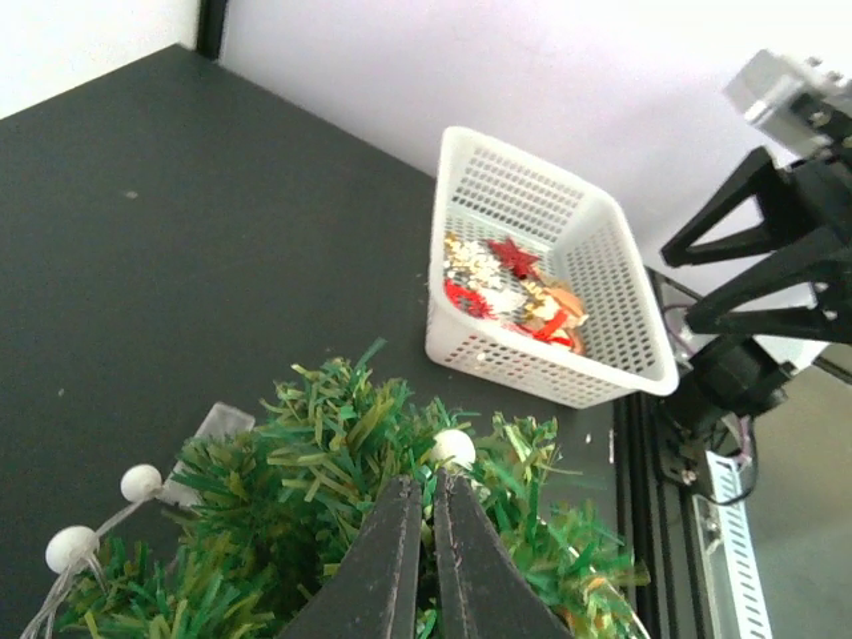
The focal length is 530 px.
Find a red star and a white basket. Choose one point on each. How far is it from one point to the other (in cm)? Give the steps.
Red star: at (515, 260), depth ≈ 68.4 cm
White basket: at (498, 192), depth ≈ 70.6 cm
Gap in the image plane ≈ 9.6 cm
Depth gap = 70.6 − 68.4 = 2.2 cm
Straight-line distance = √(gap in the image plane² + depth gap²) = √(9.6² + 2.2²) = 9.8 cm
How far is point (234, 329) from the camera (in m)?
0.46
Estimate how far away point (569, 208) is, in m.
0.72
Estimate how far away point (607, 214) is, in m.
0.70
